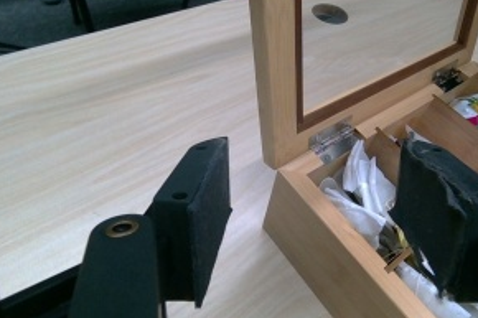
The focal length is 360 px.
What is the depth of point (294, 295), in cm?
24.0
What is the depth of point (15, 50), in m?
1.21
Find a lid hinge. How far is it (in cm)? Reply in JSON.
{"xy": [332, 142], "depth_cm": 23.1}
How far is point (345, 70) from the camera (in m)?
0.23
